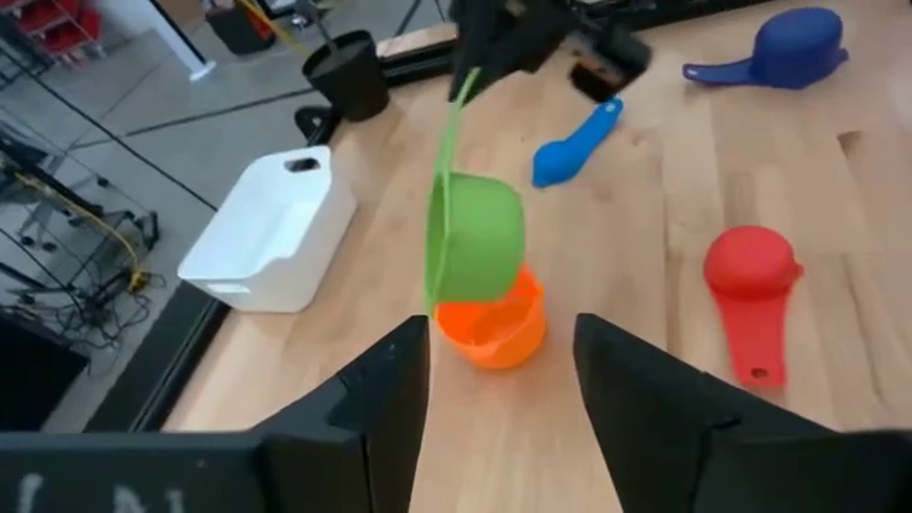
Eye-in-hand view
Only counting the approach direction, the green cup located at (x=476, y=220) is forward of the fingertip plane by 0.148 metres.
Ignoring sideways offset, the orange cup located at (x=470, y=325) is ahead of the fingertips along the gripper's pointing direction by 0.247 metres.
